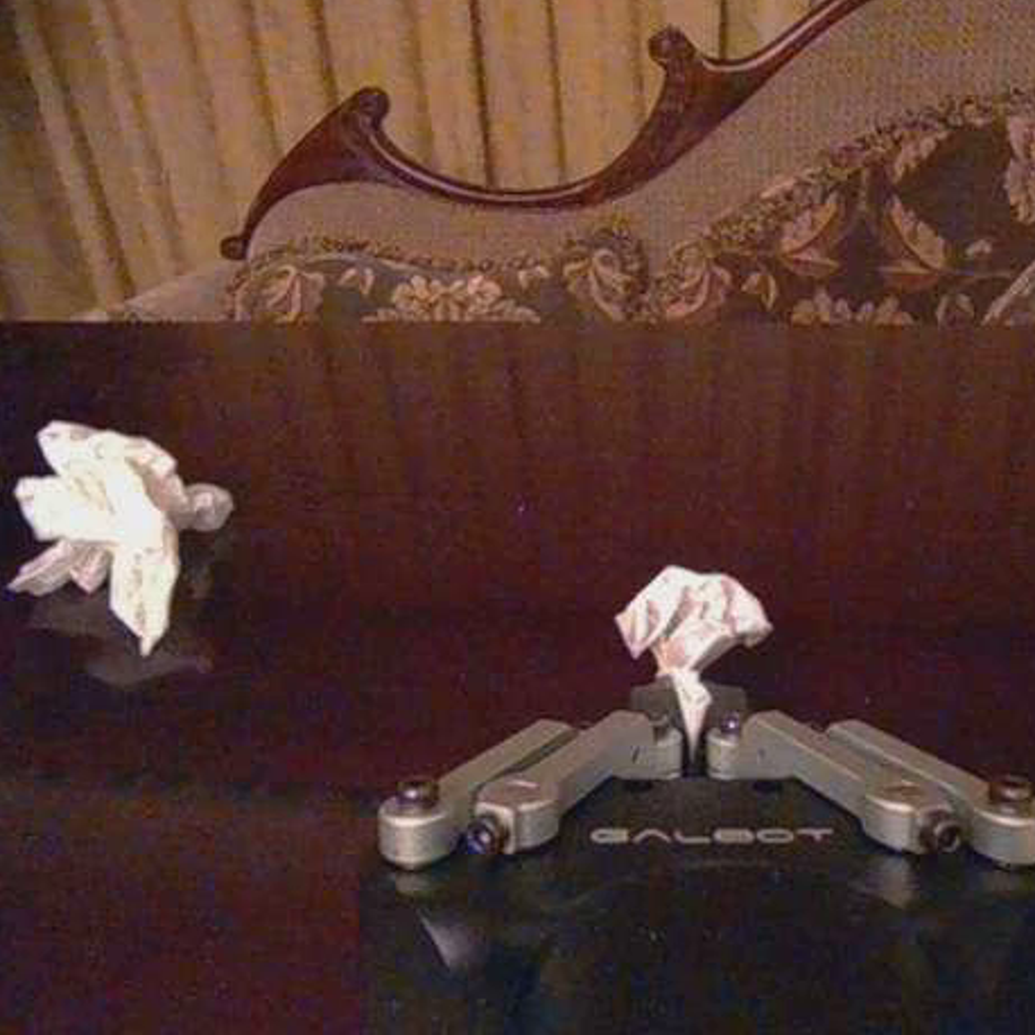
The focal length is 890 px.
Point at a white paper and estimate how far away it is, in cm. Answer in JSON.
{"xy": [114, 509], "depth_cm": 27.7}
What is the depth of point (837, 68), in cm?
145.9
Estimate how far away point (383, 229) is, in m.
1.640
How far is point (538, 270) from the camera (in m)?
1.485
